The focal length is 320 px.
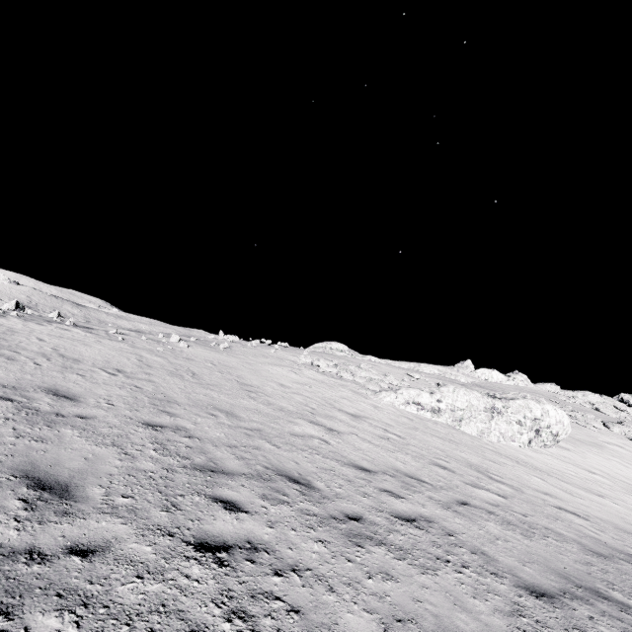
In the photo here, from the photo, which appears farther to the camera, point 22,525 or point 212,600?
point 22,525

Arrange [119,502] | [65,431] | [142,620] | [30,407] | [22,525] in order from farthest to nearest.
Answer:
[30,407], [65,431], [119,502], [22,525], [142,620]

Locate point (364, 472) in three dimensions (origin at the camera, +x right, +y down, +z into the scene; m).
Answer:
(1.28, 4.09, 8.25)

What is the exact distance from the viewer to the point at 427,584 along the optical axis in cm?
445

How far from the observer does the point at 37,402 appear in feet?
21.9

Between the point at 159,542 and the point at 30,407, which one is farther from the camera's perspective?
the point at 30,407

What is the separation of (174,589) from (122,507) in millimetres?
1526

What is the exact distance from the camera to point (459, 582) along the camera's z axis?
4.73 m

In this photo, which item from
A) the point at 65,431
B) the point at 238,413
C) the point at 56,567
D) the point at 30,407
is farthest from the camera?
the point at 238,413

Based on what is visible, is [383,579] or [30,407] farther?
[30,407]

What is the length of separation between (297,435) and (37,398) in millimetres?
6459

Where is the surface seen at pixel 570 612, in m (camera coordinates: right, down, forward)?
(3.86, 4.50, 4.79)

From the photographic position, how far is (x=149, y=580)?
3182mm

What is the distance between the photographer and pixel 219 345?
74.3 ft

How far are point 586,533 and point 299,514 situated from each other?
893 centimetres

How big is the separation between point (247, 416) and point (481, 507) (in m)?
7.04

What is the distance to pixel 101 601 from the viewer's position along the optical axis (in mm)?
2812

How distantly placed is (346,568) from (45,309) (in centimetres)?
8477

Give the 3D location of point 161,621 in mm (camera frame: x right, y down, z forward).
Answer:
(-1367, 2703, 2795)

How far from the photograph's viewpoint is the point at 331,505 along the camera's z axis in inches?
236

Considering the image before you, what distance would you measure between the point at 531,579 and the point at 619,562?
4.16 meters

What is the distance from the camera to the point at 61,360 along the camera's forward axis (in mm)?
10273

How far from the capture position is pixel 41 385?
25.3 ft
